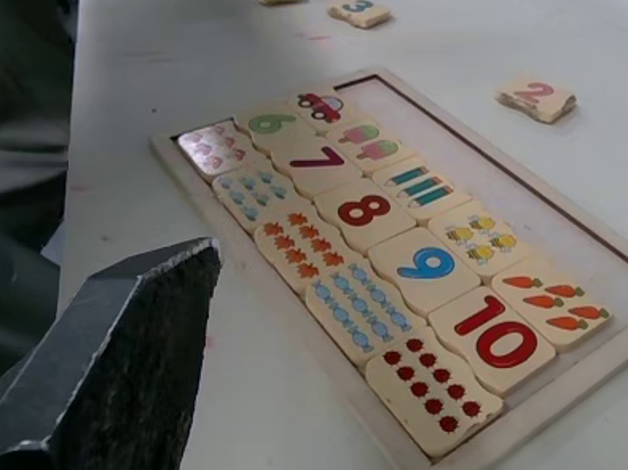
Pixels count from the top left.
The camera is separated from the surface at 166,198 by 256 mm.
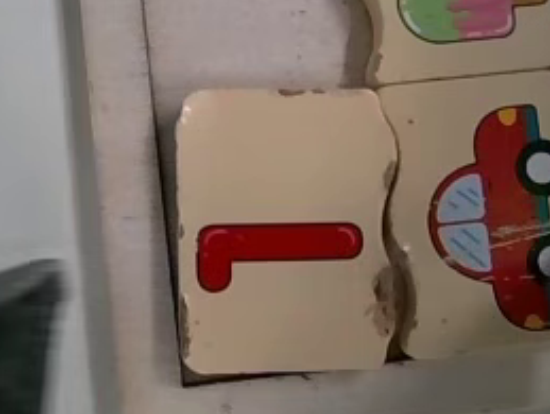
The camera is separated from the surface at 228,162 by 107 mm.
